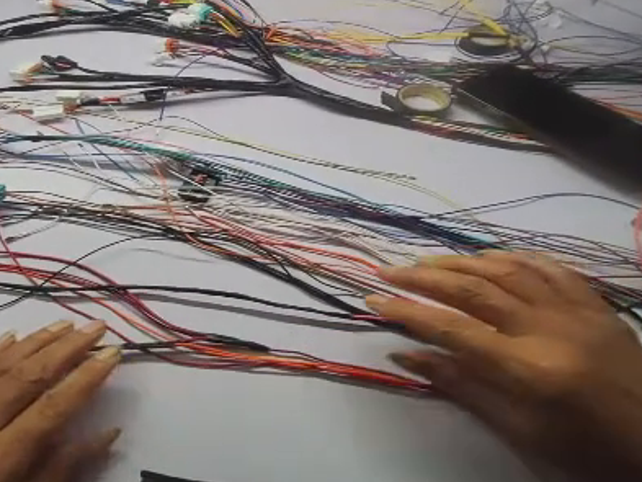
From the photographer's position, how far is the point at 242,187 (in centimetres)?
36.9

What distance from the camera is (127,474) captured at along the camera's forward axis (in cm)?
28.0

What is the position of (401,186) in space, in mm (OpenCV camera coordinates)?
(55, -54, 391)

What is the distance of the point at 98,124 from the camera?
0.392m

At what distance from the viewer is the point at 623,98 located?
47.1 centimetres

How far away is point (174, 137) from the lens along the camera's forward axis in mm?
386

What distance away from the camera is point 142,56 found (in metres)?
0.436

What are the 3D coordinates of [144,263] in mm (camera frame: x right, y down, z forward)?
(-116, 20, 335)

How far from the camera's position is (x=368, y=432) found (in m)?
0.311

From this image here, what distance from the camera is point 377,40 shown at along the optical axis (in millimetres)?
486

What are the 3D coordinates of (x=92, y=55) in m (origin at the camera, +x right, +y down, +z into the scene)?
(-0.216, -0.232, 0.427)

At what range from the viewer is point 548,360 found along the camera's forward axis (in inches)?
10.01
